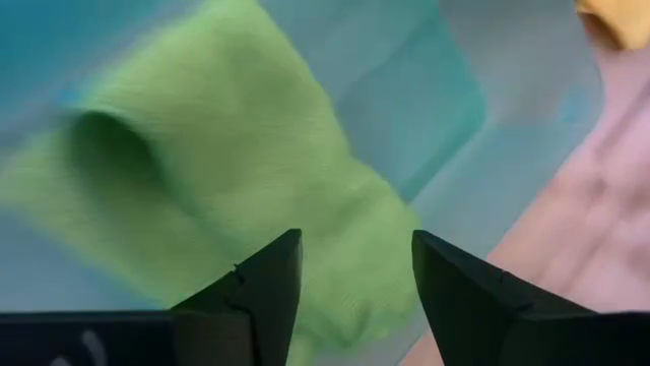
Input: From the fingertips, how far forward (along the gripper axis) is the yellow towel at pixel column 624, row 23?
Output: 0.196 meters
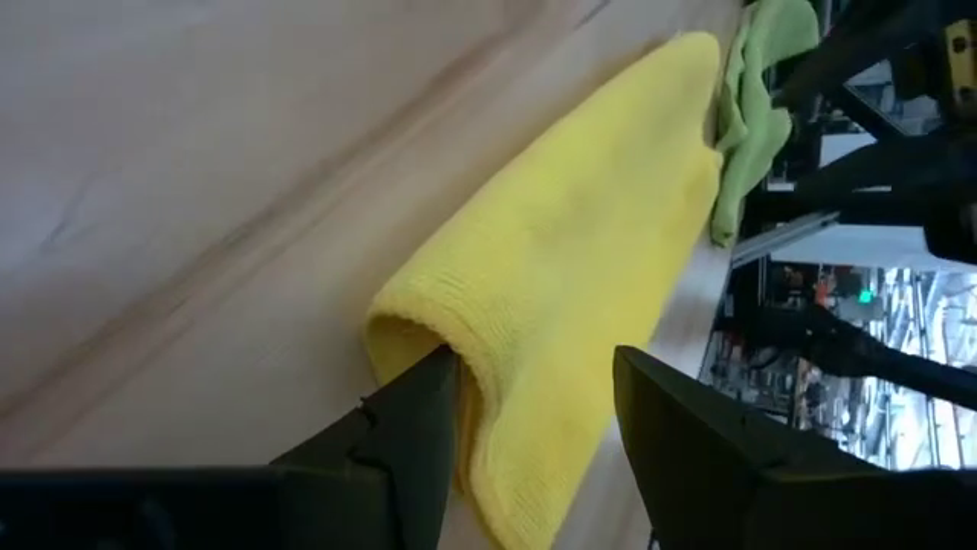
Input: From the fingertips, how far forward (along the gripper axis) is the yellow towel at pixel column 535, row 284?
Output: 0.024 meters
